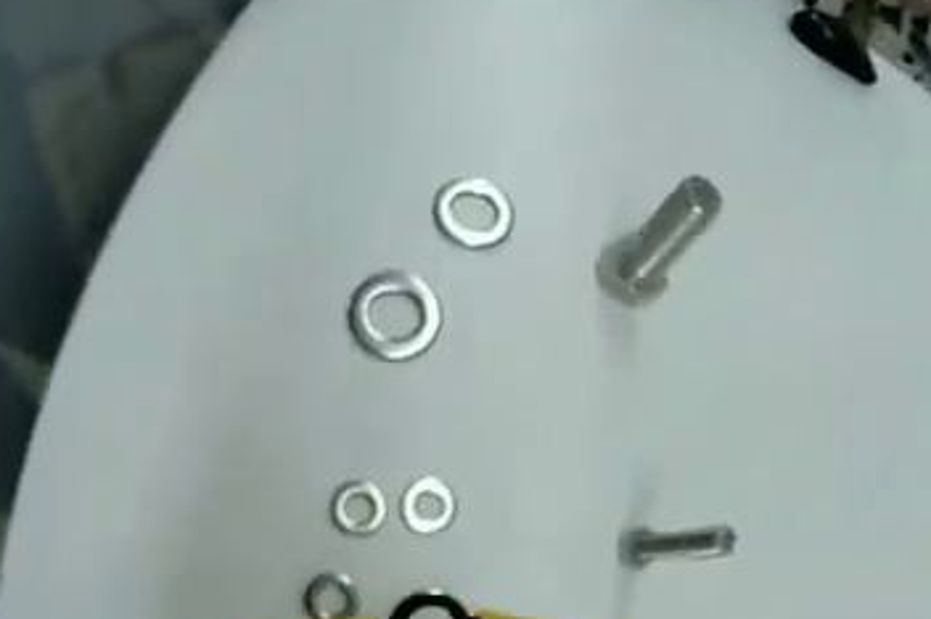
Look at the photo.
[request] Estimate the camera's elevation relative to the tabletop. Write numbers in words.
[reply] twenty centimetres
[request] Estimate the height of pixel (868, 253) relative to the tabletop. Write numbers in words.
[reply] zero centimetres
